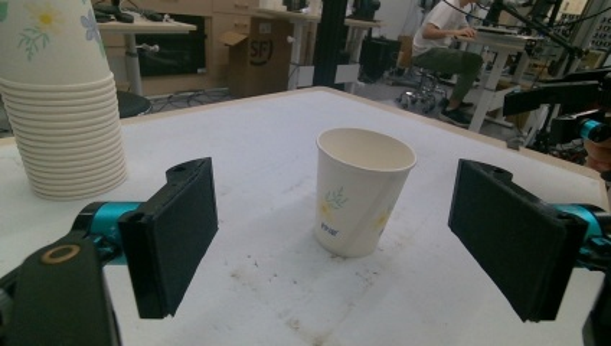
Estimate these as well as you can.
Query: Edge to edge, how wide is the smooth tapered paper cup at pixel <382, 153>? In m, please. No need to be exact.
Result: The smooth tapered paper cup at pixel <382, 153>: about 0.06m.
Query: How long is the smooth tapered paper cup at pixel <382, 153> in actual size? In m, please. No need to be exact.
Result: It measures roughly 0.10m.
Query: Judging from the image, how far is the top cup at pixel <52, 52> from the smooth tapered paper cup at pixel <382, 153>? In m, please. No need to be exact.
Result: They're about 0.24m apart.
